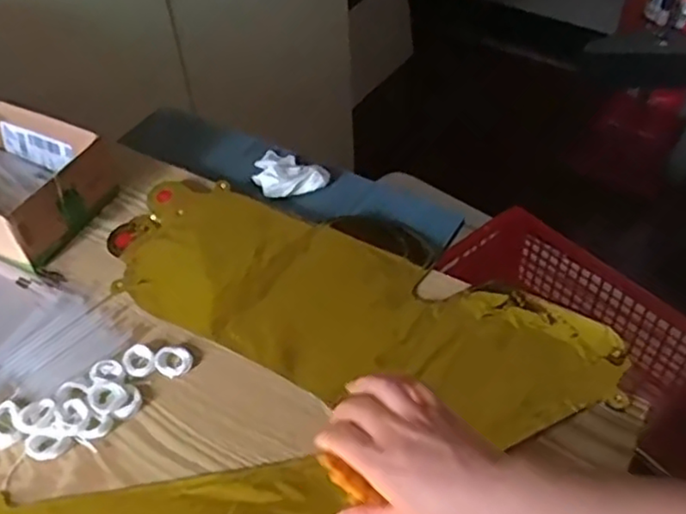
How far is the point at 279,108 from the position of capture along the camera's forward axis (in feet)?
5.573

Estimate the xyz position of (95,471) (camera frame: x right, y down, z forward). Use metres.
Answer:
(-0.181, 0.156, 0.491)

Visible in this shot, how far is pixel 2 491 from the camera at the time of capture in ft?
1.586

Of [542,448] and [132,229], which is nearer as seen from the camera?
[542,448]

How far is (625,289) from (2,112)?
32.45 inches

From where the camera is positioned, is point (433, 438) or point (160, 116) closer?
point (433, 438)

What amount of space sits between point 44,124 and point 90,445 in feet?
1.141

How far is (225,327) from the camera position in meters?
0.573

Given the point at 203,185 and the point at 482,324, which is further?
the point at 203,185

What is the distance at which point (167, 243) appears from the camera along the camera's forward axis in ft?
2.088

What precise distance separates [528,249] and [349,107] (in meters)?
0.753

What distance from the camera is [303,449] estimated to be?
49.4 cm

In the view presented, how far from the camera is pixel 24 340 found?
57.5 centimetres

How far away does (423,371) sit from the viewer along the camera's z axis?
519 millimetres

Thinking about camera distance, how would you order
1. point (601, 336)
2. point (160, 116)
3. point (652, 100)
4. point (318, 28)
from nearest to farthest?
point (601, 336), point (160, 116), point (318, 28), point (652, 100)

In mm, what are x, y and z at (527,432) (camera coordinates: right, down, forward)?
(135, 129, 496)

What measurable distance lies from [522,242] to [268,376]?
648 mm

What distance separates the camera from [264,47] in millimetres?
1657

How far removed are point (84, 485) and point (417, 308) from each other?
0.293 meters

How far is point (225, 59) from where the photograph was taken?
1674mm

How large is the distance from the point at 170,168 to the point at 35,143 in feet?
0.452

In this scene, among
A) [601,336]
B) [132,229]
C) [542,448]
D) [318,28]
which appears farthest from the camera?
[318,28]

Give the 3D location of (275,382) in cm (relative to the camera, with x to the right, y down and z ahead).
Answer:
(-5.3, 9.9, 53.2)
